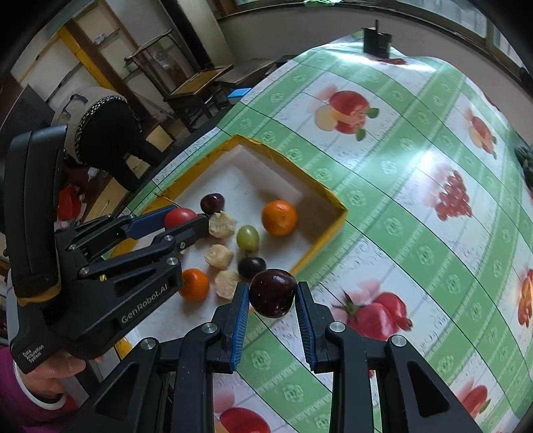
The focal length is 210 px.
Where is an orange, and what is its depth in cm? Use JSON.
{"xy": [278, 215], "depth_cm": 19.7}
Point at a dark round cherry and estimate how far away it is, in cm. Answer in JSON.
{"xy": [272, 289], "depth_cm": 11.0}
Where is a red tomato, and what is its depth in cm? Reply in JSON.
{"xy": [178, 215], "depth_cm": 16.1}
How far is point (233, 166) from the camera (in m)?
0.27
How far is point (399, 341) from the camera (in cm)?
6.2
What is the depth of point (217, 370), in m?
0.06
